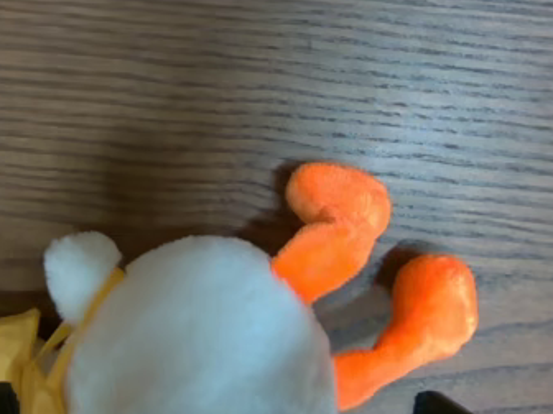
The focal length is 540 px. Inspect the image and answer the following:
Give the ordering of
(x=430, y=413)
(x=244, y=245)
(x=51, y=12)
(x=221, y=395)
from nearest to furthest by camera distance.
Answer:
(x=430, y=413) < (x=221, y=395) < (x=244, y=245) < (x=51, y=12)

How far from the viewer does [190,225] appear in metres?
0.178

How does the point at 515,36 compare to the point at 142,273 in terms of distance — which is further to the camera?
the point at 515,36

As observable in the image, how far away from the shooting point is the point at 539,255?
0.181 metres

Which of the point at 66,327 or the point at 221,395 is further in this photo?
the point at 66,327

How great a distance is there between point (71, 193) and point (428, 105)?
0.121 meters

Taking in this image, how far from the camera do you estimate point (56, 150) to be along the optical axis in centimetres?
17.5

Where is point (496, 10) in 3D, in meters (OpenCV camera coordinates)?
(0.066, -0.060, 0.172)

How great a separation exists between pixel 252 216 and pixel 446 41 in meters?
0.081

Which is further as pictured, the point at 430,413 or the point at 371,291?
the point at 371,291

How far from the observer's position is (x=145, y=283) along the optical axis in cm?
12.6

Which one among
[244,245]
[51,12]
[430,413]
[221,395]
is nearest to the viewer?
[430,413]

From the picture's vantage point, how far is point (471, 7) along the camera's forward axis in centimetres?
17.2

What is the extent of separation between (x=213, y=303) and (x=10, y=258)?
99mm

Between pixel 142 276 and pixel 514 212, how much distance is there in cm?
12.1

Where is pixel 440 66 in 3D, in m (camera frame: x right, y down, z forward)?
(0.050, -0.044, 0.174)

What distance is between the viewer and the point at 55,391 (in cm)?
12.6

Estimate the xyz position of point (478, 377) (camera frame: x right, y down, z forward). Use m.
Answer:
(0.067, 0.057, 0.186)

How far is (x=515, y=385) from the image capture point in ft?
0.611

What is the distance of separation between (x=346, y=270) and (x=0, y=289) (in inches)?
4.82

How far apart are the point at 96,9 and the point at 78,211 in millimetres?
67

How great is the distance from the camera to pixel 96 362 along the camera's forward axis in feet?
0.388

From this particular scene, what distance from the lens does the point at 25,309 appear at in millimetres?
181
